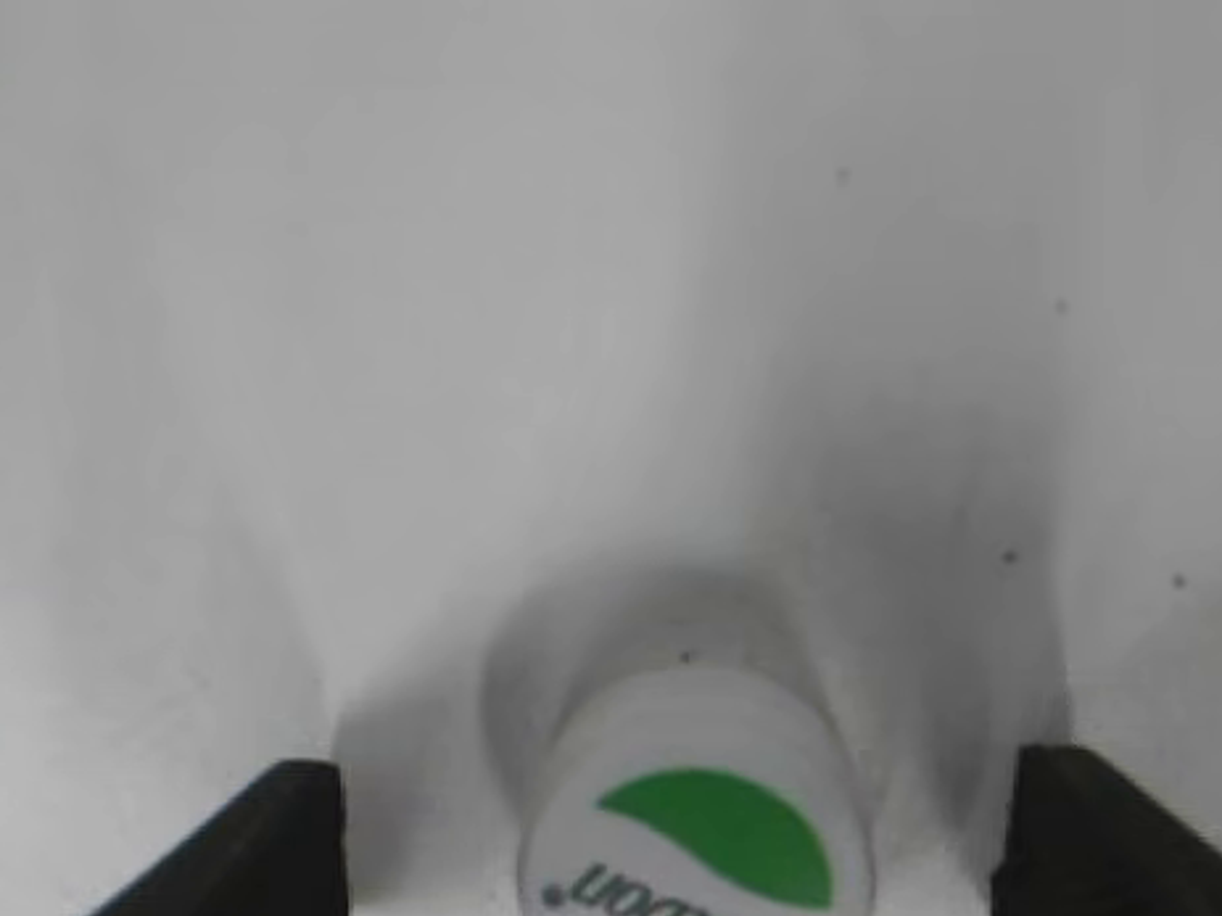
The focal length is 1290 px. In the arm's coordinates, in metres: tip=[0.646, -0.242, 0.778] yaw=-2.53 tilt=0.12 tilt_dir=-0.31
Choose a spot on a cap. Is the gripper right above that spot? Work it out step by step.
Cap: at (687, 851)
Where the gripper would land: (686, 856)
Offset right in the image ~ 0.001 m
Offset up in the image ~ 0.014 m
Image right, in the arm's axes = (cos(yaw), sin(yaw)) = (cos(-2.53), sin(-2.53)) = (-0.819, -0.574)
Image up, in the arm's axes = (-sin(yaw), cos(yaw)) = (0.574, -0.819)
Move = offset right * image right + offset up * image up = 0.001 * (-0.819, -0.574) + 0.014 * (0.574, -0.819) = (0.007, -0.012) m
Goal = tip + move = (0.646, -0.242) + (0.007, -0.012) = (0.653, -0.254) m
Length of the move = sqrt(0.007**2 + (-0.012)**2) = 0.014 m
Lined up (within 0.02 m)? 0.014 < 0.02, so yes
